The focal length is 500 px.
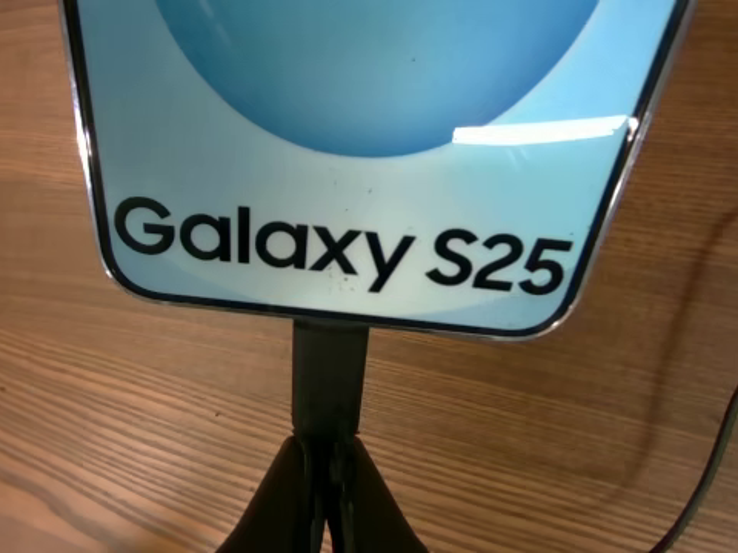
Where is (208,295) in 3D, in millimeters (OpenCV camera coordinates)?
(-22, 3, 67)

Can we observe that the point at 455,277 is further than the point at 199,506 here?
No

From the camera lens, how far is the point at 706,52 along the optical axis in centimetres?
25.7

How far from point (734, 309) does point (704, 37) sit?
13.3cm

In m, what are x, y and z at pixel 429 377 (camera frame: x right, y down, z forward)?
(0.034, 0.058, 0.290)

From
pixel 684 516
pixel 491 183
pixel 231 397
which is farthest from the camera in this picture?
pixel 231 397

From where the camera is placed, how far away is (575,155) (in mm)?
58

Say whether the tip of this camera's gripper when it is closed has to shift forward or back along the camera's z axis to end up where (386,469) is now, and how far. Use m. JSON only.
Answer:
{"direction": "forward", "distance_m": 0.202}

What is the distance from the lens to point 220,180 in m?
0.062

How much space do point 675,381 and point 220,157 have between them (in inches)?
10.67

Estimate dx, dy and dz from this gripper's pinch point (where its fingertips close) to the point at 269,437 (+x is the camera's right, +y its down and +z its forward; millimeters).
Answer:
(-55, 68, 221)

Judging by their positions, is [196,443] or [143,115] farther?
[196,443]

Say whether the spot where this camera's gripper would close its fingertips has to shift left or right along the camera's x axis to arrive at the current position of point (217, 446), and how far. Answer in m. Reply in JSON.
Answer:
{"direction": "left", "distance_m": 0.092}

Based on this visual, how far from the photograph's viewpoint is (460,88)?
55mm

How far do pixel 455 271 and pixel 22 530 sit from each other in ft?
1.527

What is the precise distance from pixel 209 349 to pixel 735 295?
0.962 feet

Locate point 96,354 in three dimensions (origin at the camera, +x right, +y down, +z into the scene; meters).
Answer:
(-0.201, 0.057, 0.349)

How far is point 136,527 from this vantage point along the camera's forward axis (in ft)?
1.124

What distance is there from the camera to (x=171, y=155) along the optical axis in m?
0.062

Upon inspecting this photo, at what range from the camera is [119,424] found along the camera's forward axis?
0.345m

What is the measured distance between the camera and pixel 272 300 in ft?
0.216

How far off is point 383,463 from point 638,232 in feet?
0.614

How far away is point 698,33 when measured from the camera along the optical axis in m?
0.258

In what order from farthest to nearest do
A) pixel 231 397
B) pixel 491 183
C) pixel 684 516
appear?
pixel 231 397 → pixel 684 516 → pixel 491 183

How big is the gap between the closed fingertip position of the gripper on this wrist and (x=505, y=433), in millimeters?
210

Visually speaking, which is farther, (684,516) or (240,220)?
(684,516)

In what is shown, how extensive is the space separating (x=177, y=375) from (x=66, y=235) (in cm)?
14.0
